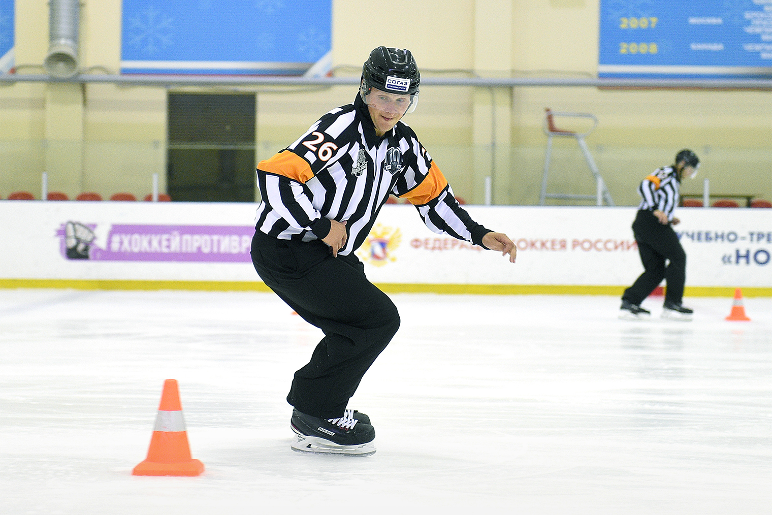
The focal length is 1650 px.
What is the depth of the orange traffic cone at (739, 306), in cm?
1357.0
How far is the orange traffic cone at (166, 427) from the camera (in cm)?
442.6
